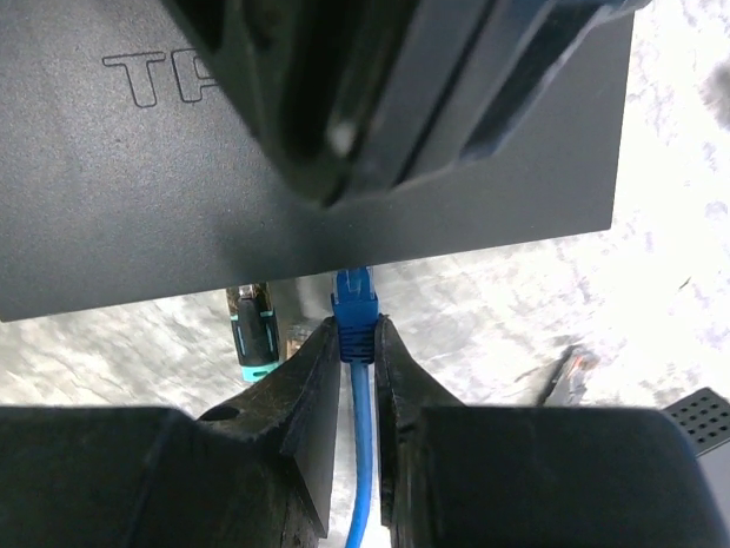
Prompt: Please tell me the depth of the plug at 354,308 as seen from the camera.
Response: 13.5 cm

Prompt: Which one's nearer, the switch at 200,192 or pixel 266,541?
Response: pixel 266,541

Prompt: am i right that pixel 78,319 is further from camera than pixel 46,211
Response: yes

Prompt: Camera distance of pixel 37,18?
Response: 9.1 cm

Prompt: Give the depth of pixel 412,335 relative to the camera.
Response: 16.5 cm

